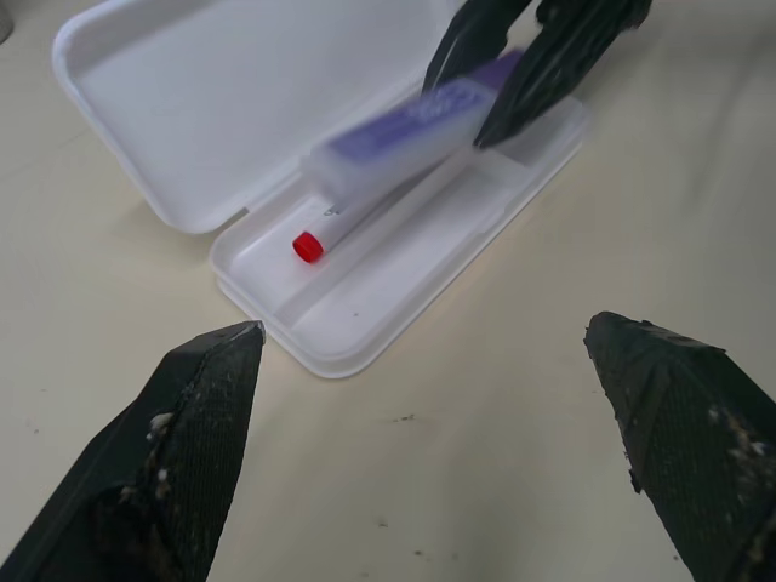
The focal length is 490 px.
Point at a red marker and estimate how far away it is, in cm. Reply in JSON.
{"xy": [311, 245], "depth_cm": 21.2}
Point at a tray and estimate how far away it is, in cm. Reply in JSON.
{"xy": [352, 297], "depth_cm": 20.8}
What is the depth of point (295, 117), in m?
0.23
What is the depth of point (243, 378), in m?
0.09
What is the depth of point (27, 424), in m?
0.19
